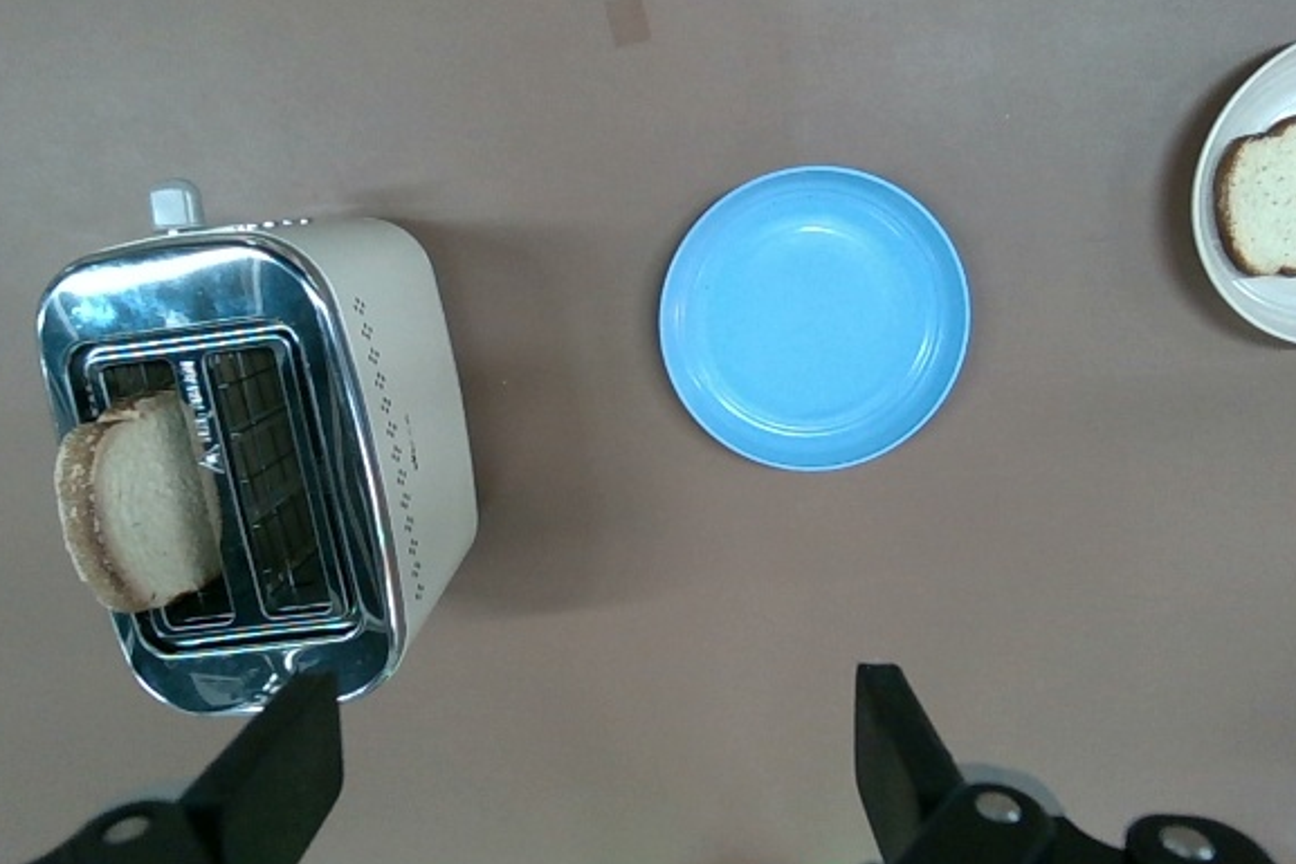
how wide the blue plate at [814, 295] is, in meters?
About 0.198 m
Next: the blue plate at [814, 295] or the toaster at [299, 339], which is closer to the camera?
The toaster
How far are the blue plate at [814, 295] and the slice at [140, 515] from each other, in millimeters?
About 401 mm
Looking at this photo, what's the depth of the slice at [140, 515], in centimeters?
About 40.6 cm
